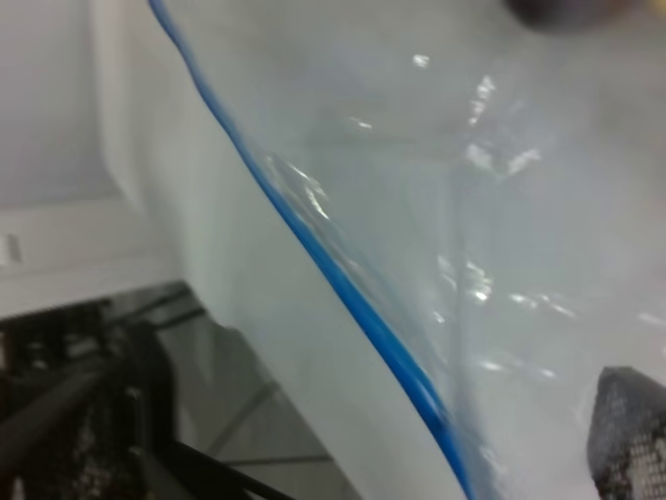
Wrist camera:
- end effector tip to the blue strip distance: 7.4 inches.
